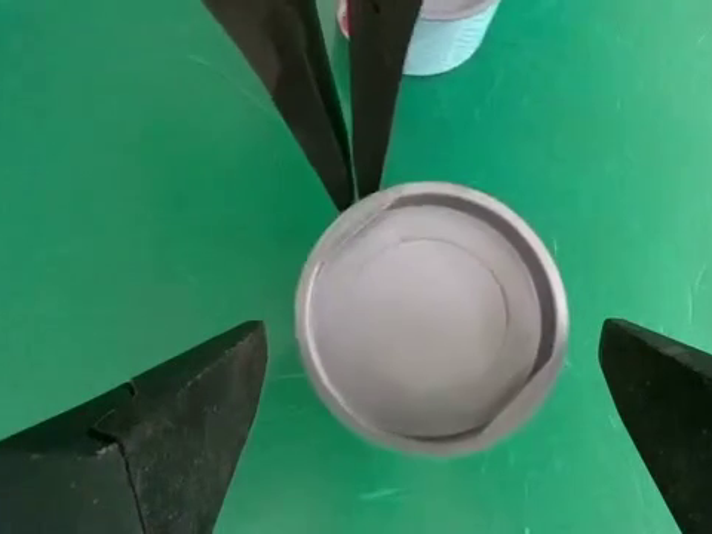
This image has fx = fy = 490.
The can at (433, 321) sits 0.7cm from the gripper's fingertips.
